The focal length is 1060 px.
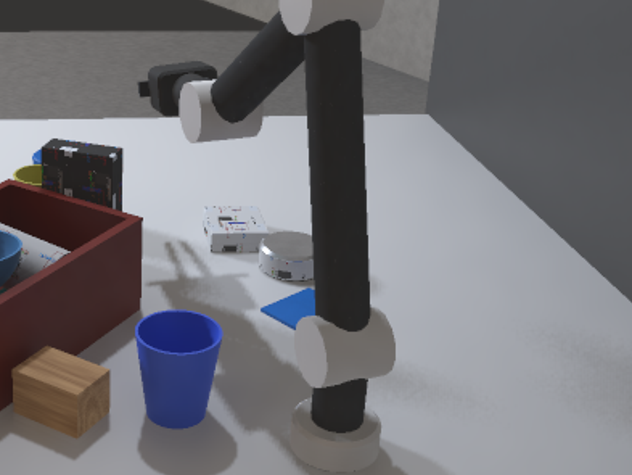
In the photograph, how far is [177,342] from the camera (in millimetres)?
1090

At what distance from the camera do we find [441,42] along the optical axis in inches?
76.75

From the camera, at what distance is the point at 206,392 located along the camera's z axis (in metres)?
1.054

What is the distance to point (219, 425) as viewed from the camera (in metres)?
1.069

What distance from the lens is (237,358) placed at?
3.893 ft

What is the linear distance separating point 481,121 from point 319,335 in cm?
91.4

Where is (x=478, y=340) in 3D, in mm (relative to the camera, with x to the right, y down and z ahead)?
(186, 118, 1274)

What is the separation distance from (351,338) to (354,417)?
8.7cm

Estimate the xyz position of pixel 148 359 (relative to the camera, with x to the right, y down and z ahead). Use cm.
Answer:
(-16.1, 11.8, 102.0)

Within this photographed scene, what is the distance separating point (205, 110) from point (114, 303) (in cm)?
26.3

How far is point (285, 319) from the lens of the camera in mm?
1266

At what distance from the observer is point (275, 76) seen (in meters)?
1.024

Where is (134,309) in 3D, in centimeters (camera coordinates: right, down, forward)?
(-21.5, 8.6, 125.1)

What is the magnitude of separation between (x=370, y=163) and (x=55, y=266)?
2.583ft

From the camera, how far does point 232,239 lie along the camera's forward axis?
1417mm

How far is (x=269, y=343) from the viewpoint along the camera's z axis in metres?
1.221
